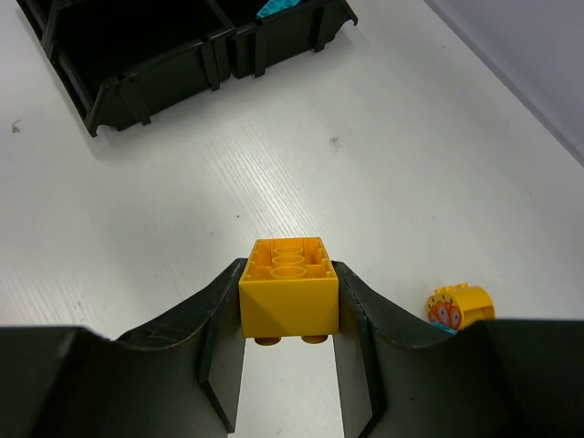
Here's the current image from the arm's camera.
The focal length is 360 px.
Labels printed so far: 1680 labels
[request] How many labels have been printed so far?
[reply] So far, 1680 labels have been printed.
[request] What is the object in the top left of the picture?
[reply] Black open storage compartments
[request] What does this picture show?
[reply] A black gripper holds an orange toy brick above a pale surface, with another orange brick to the right and black open containers at the top left.
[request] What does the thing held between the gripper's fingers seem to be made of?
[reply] Hard, shiny plastic
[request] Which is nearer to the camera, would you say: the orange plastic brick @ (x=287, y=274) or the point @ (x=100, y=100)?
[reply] The orange plastic brick
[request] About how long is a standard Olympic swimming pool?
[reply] A standard Olympic swimming pool is 50 metres long.
